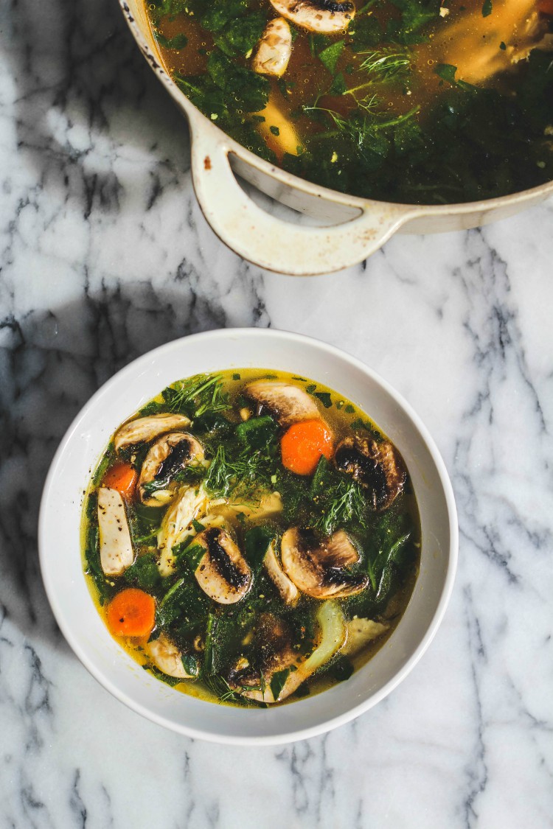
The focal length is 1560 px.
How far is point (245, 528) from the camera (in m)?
0.76
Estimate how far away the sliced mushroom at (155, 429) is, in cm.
77.2
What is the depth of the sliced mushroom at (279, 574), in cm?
77.1
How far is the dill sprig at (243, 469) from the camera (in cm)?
77.5
